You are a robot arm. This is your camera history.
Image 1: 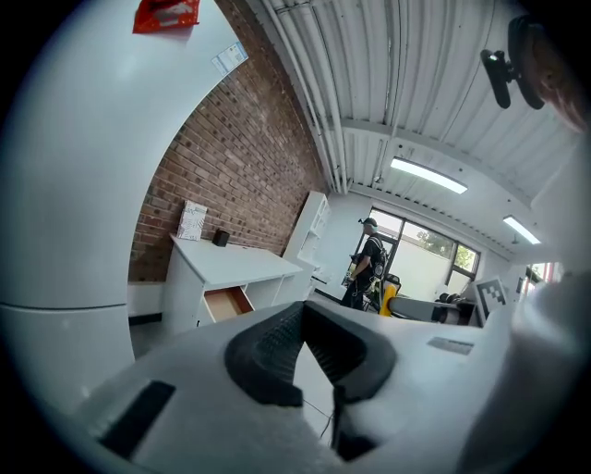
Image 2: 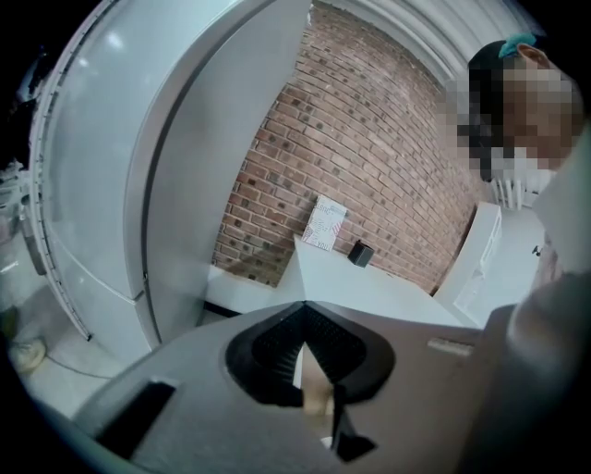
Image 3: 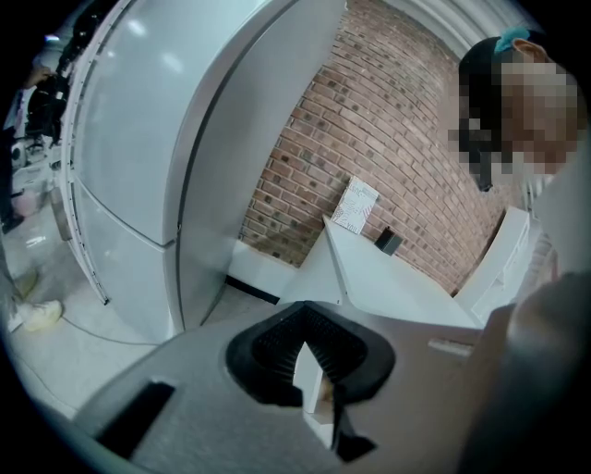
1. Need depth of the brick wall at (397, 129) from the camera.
0.56 m
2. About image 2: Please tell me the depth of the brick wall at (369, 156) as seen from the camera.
0.69 m
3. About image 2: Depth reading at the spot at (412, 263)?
0.99 m
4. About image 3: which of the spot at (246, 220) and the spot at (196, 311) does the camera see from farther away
the spot at (246, 220)
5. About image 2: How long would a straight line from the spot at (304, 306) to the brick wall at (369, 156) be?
0.88 m
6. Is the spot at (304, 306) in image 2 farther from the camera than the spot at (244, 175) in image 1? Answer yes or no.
no
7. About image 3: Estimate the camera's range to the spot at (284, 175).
0.69 m
